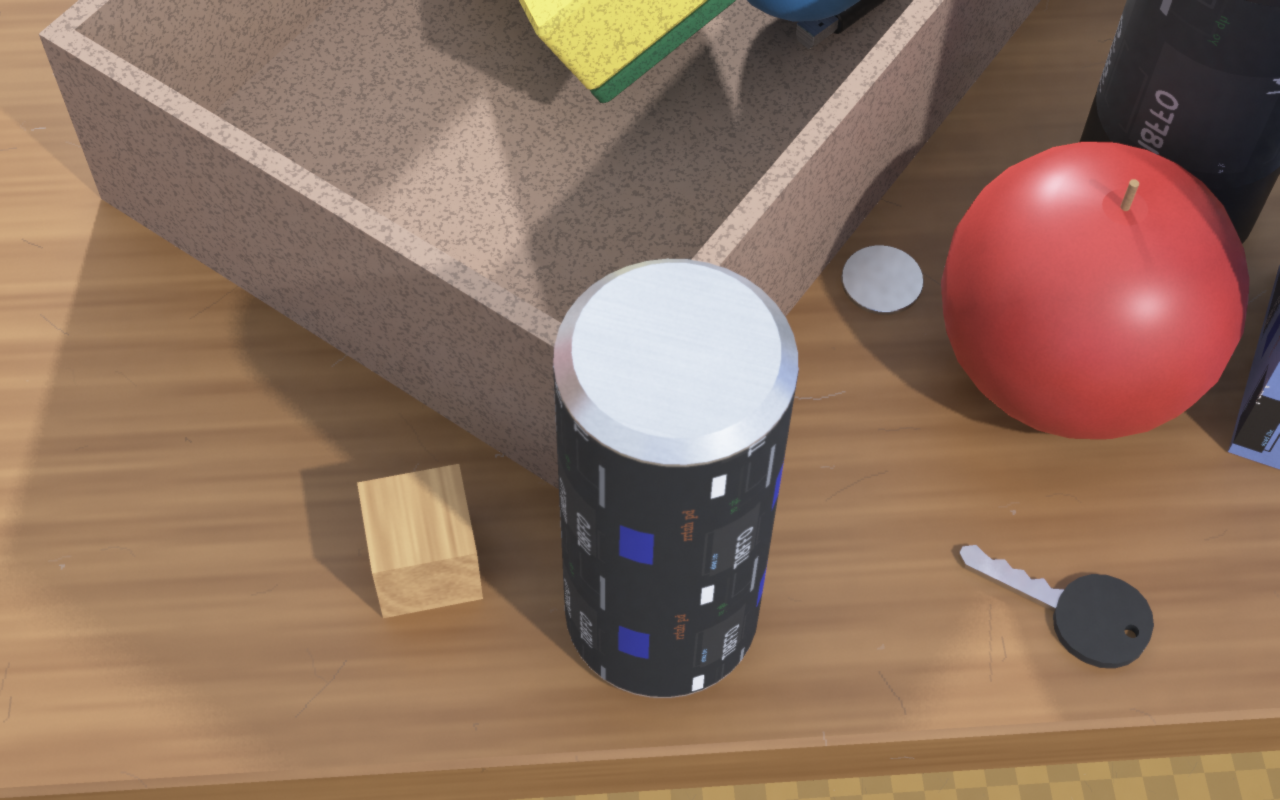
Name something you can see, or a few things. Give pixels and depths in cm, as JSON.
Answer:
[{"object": "key", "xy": [1079, 610], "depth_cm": 50.8}, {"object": "can", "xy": [669, 469], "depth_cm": 38.7}]

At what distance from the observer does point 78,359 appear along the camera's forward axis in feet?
1.806

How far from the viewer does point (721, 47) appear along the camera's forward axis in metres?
0.615

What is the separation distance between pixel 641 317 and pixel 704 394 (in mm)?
24

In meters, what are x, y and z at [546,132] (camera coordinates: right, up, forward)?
(-0.030, 0.086, 0.595)

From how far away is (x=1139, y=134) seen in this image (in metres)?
0.535

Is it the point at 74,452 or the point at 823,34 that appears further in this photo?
the point at 823,34

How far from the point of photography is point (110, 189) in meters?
0.571

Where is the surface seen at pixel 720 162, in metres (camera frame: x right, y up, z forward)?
(0.026, 0.076, 0.590)

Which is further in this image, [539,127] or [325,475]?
[539,127]

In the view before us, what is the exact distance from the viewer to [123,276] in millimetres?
567

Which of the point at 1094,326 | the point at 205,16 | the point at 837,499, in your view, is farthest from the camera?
the point at 205,16

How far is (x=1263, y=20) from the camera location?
48.0 centimetres

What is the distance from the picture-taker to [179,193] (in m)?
0.540

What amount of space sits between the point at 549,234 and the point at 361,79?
0.292 ft

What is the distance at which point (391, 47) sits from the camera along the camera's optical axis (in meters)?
0.613

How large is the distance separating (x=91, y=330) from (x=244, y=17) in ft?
0.367

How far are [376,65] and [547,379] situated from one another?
17.7 cm
